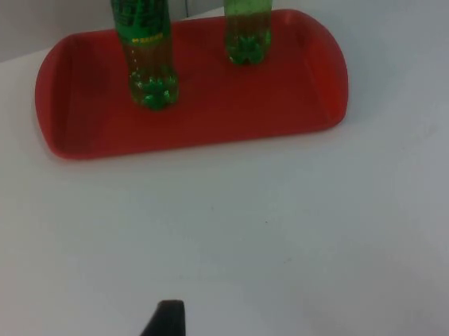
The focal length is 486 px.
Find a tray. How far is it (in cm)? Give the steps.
Position in the image: (203, 115)
Edges: (35, 102), (346, 64)
Size in the image = sqrt((346 - 35)**2 + (102 - 64)**2) = 313 px
Real size ~ 38.4 cm
Depth = focal length * real size / size in the image = 486 * 38.4 / 313 = 59.6 cm
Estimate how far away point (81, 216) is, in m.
0.516
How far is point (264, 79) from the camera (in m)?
0.640
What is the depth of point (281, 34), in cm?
69.9
